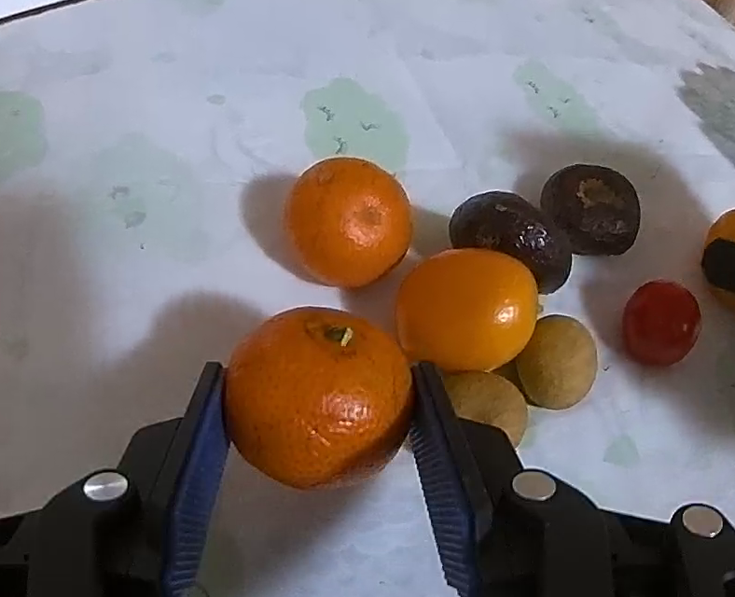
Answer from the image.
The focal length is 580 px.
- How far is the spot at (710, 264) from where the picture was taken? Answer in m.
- about 0.20 m
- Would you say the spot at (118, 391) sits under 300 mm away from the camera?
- yes
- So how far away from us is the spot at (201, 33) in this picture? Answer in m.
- about 0.26 m
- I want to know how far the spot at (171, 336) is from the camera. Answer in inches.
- about 6 in
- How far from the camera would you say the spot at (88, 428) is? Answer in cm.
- about 14 cm
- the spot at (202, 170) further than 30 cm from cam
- no
